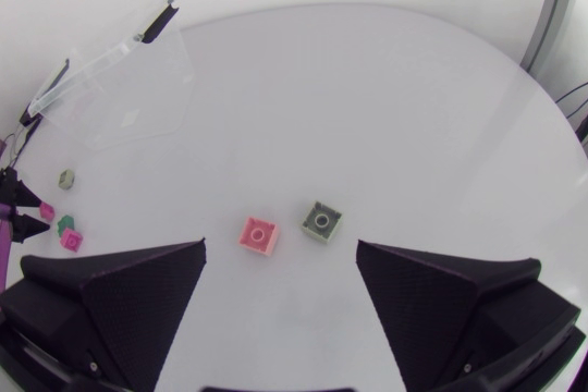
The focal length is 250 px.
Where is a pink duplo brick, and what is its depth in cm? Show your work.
Position in the image: (258, 234)
Edge pixels: (243, 230), (276, 241)
Apparent size = √((276 - 243)² + (241 - 230)²) = 35 px
Physical size ≈ 3.6 cm
Distance = focal length × physical size / apparent size = 250 × 3.6 / 35 = 25.7 cm
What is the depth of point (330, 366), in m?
0.186
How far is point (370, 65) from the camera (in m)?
0.356
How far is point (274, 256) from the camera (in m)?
0.248
